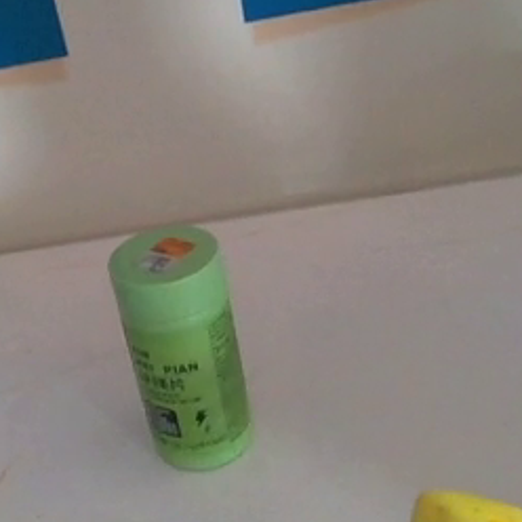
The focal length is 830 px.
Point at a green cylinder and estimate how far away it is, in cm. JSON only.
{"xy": [182, 346], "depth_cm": 35.3}
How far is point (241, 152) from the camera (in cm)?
60.7
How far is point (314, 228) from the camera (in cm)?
55.7
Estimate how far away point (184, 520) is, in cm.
36.6
